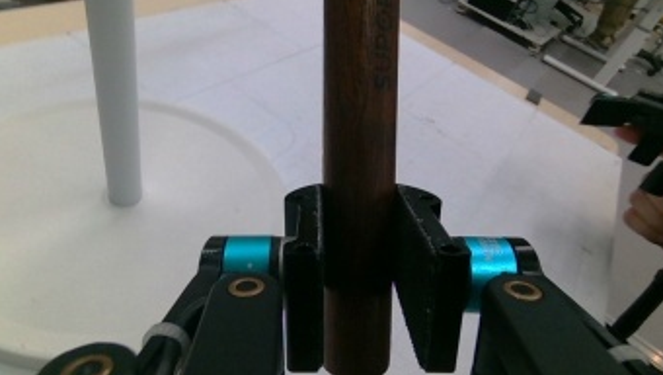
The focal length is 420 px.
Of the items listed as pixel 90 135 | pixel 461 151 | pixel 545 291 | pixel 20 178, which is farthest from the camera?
pixel 461 151

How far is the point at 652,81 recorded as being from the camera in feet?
10.662

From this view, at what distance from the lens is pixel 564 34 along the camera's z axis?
11.050ft

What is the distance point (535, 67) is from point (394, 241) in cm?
298.6

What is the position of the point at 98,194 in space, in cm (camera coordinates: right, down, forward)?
(-14.2, 0.4, 25.2)

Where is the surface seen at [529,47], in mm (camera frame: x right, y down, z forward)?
(1322, -932, 2899)

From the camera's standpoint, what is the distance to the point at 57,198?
0.240 m

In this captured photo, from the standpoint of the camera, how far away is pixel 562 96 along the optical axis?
8.083 feet

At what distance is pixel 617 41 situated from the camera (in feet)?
11.019

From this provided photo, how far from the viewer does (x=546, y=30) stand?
123.45 inches

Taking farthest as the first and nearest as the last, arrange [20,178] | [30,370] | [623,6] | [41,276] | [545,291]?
1. [623,6]
2. [20,178]
3. [41,276]
4. [30,370]
5. [545,291]

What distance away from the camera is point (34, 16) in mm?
407

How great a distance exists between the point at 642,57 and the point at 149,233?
4236 millimetres

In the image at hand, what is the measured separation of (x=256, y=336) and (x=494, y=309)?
0.037 meters

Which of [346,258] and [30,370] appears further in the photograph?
[30,370]

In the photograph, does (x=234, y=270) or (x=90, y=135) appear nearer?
(x=234, y=270)

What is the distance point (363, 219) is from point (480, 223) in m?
0.299

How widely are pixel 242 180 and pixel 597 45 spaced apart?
389.3cm

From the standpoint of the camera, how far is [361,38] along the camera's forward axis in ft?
0.293

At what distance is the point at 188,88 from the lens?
0.376 meters

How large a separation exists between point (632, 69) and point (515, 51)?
1.228 m

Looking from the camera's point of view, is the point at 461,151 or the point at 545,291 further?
the point at 461,151

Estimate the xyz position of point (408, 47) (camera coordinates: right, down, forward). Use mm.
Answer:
(106, -193, 597)
